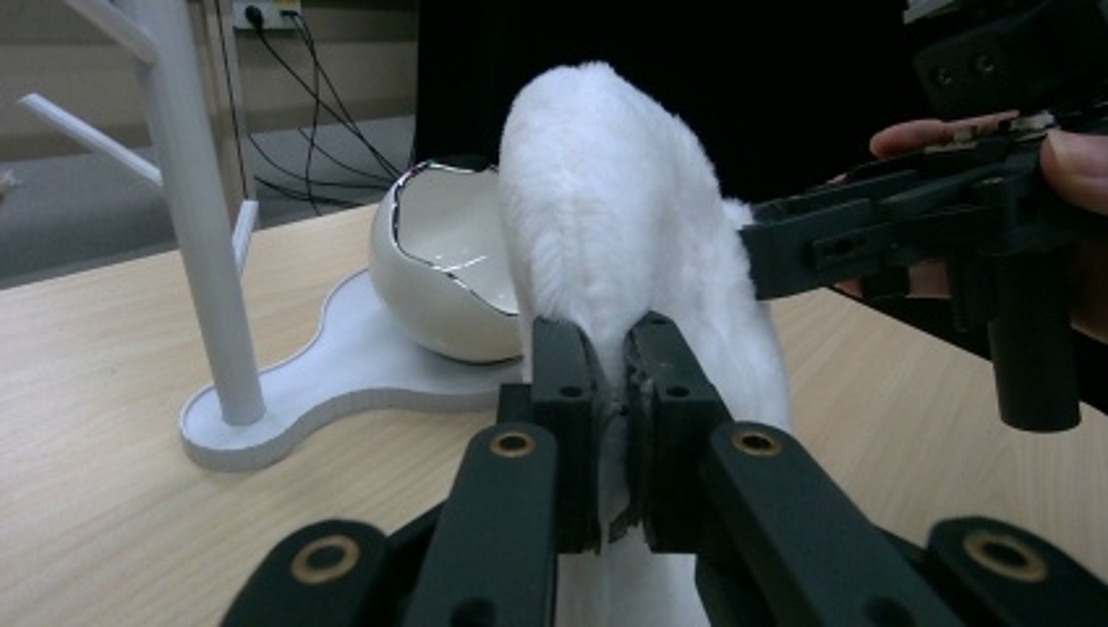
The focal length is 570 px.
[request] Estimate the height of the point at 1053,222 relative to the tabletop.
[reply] Its height is 19.1 centimetres.
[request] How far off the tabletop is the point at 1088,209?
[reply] Its height is 19.5 centimetres.
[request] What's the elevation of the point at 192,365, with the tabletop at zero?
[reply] It's 0.0 centimetres up.
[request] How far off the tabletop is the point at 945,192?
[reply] It's 19.2 centimetres up.
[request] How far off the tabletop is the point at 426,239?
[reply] Its height is 9.7 centimetres.
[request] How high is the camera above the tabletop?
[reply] The camera is at 23.4 centimetres.
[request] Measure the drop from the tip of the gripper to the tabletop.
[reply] I'd estimate 16.9 centimetres.
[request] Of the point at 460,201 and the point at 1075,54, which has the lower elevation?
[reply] It's the point at 460,201.
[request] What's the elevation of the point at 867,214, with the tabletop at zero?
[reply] It's 18.2 centimetres up.
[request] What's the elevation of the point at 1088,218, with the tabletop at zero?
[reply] It's 19.2 centimetres up.
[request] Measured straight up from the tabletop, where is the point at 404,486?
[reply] It's 0.0 centimetres up.
